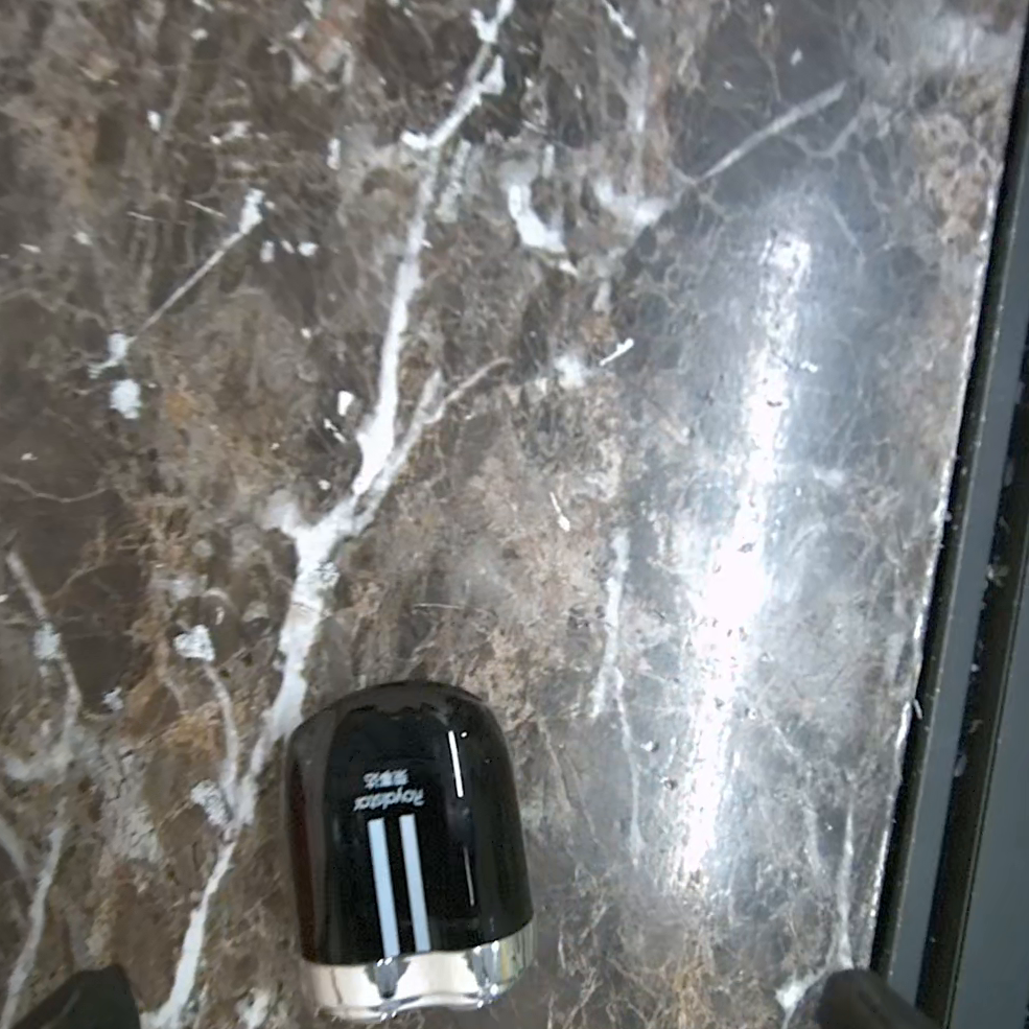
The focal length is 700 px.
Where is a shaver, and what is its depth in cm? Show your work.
Position in the image: (401, 786)
Edge pixels: (292, 862), (521, 836)
Size in the image = √((521 − 292)² + (862 − 836)²) = 230 px
Physical size ≈ 5.2 cm
Depth = focal length × physical size ÷ size in the image = 700 × 5.2 ÷ 230 = 15.8 cm
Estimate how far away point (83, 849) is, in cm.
18.8
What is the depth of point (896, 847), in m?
0.19
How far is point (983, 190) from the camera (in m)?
0.18
